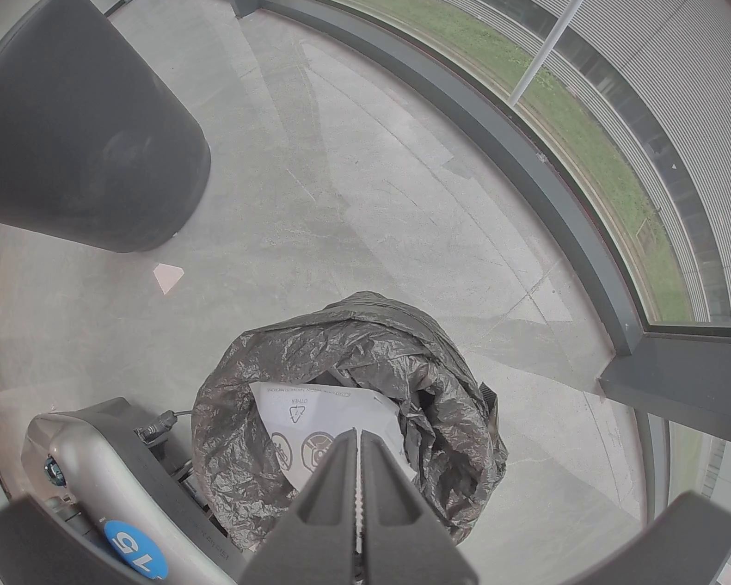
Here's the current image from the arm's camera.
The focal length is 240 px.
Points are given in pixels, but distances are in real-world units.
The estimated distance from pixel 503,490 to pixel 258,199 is 73.7 cm.
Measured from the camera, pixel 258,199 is 38.6 cm away.
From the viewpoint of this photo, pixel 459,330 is 38.1 cm away.
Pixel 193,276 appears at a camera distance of 37.9 cm.
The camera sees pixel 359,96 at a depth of 40.1 cm.
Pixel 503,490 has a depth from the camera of 35.8 cm.
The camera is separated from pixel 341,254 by 37.8 cm.
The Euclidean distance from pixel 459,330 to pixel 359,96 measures 47.9 cm.
